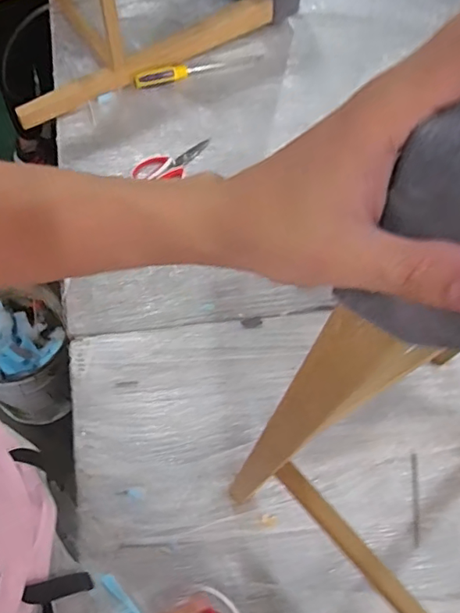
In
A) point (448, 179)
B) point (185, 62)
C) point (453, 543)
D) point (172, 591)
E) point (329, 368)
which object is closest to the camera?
point (448, 179)

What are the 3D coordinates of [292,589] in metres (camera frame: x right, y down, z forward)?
(0.096, 0.428, 0.691)

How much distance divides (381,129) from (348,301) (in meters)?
0.097

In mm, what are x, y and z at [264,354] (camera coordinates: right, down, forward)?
(55, 95, 888)

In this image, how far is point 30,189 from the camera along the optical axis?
0.927 feet

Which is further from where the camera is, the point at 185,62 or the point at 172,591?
the point at 185,62

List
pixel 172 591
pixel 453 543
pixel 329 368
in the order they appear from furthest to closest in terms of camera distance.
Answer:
pixel 453 543
pixel 172 591
pixel 329 368

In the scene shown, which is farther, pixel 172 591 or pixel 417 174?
pixel 172 591

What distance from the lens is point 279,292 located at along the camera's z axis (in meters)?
0.953

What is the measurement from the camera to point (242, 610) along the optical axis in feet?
2.196

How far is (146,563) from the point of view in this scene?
27.07 inches

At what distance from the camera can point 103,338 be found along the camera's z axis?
878 mm

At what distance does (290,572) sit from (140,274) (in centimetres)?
57.9

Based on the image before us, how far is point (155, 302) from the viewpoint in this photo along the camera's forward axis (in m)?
0.921

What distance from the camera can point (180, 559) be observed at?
0.696m

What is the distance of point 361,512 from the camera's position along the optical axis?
766 mm

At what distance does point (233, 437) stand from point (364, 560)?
327 millimetres

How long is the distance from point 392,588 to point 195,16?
1.276 m

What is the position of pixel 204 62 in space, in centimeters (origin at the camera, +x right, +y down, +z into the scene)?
(-7.1, -50.0, 124.0)

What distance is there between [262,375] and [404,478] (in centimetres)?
28.5

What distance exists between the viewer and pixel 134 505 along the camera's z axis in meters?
0.727

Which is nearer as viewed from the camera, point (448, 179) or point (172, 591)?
point (448, 179)

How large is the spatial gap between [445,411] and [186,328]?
456 mm
